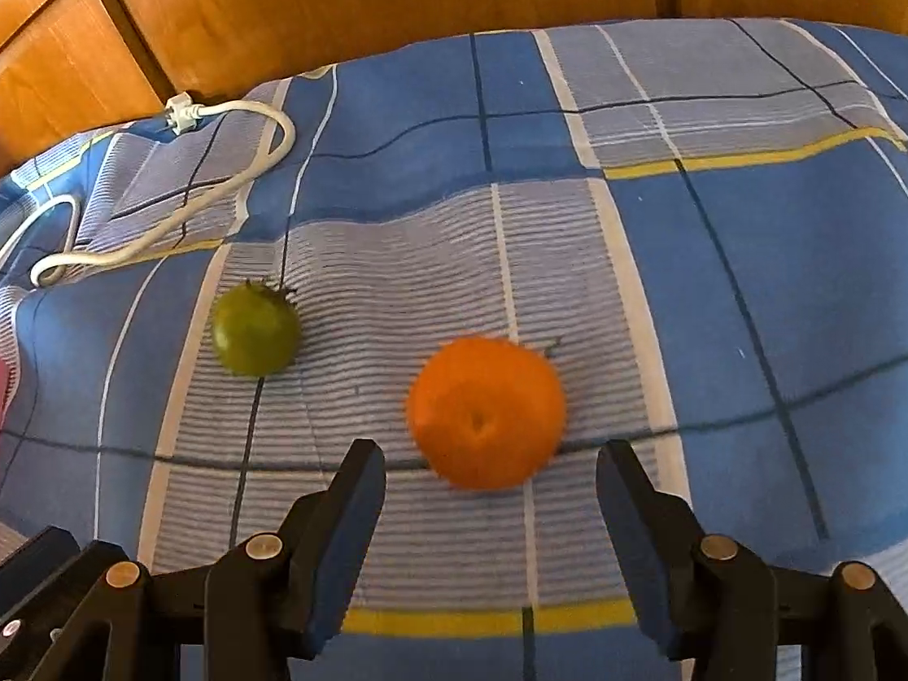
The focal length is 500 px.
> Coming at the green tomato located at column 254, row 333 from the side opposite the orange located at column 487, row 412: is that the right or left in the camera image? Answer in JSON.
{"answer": "left"}
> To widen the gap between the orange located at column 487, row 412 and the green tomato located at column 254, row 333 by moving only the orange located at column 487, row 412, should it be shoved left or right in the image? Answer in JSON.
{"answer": "right"}
